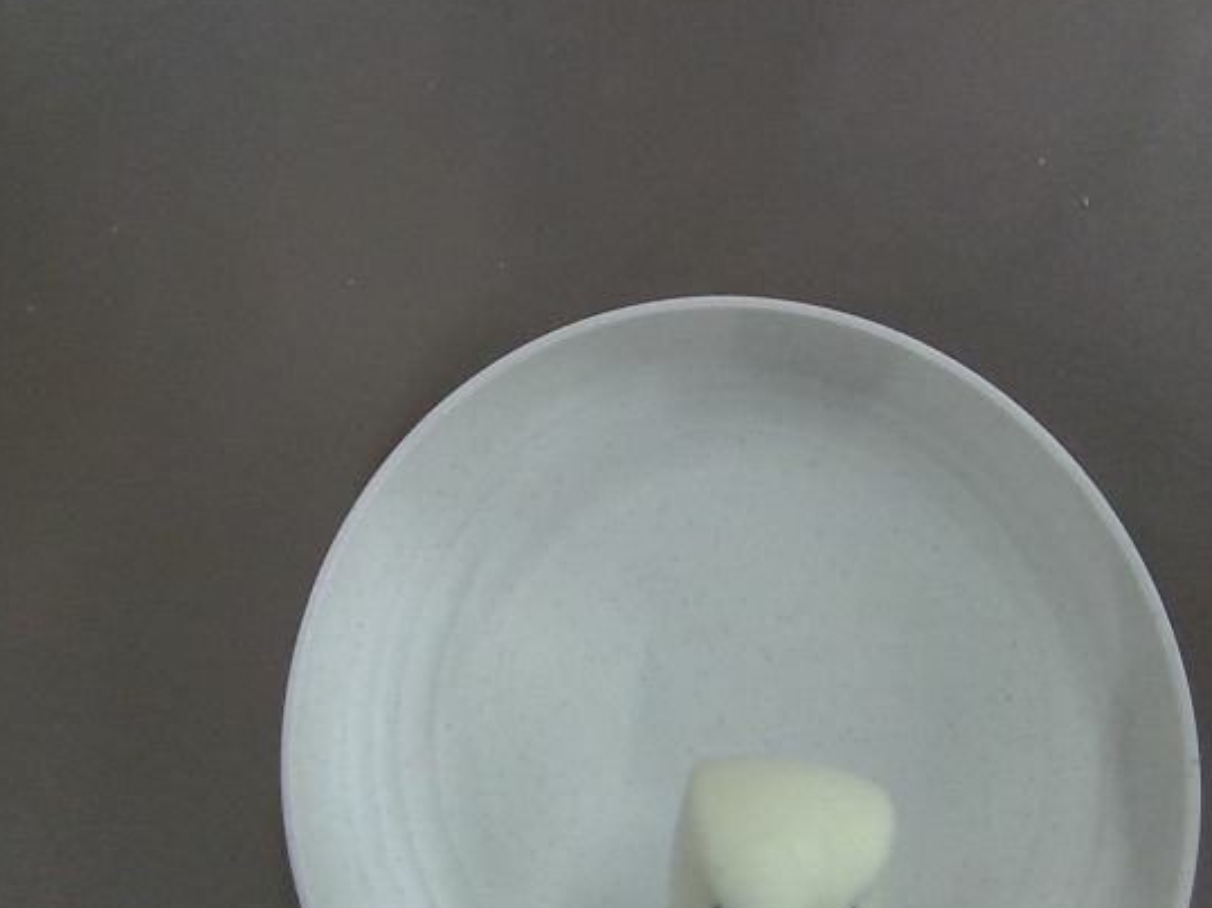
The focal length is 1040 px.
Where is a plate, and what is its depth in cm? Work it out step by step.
Pixel: (695, 529)
Edge pixels: (306, 618), (1165, 618)
Apparent span = 1165 - 306 = 859 px
Physical span: about 19.2 cm
Depth = focal length * physical span / apparent span = 1040 * 19.2 / 859 = 23.2 cm
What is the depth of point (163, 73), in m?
0.31
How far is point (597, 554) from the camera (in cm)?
25.8
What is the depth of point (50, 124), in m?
0.32
